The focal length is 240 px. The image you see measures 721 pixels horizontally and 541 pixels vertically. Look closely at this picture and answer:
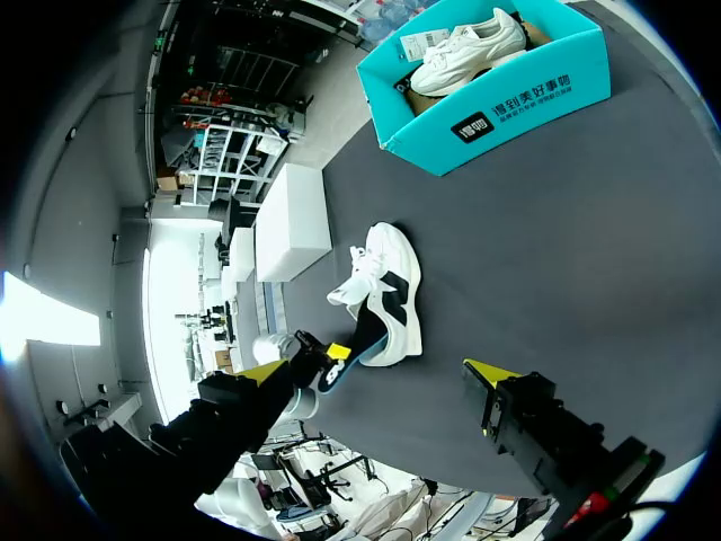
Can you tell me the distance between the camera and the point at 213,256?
12.294ft

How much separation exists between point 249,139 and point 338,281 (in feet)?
11.292

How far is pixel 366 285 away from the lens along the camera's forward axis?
0.427m

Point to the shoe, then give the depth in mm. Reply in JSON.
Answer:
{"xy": [389, 283], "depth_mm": 444}

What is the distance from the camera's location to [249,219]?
339.9 centimetres

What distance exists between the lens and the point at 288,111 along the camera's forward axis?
2680 mm

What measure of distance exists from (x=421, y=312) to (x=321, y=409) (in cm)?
64.1

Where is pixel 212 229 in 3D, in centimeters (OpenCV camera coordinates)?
(-339.0, -98.6, 392.7)

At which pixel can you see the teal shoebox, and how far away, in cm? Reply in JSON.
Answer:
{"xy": [496, 113], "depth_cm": 24.7}

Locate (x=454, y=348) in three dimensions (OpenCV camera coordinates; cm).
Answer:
(14.1, 13.1, 40.5)

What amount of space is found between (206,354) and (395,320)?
445.9 cm

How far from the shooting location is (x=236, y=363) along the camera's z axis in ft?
11.968

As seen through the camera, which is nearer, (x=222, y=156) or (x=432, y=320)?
(x=432, y=320)

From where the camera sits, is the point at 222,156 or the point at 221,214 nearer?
the point at 222,156

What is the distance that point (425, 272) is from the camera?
455mm

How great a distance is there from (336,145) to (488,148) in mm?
2190

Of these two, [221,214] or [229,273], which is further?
[221,214]

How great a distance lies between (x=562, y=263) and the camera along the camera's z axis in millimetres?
265

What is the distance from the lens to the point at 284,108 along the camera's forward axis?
263.6cm
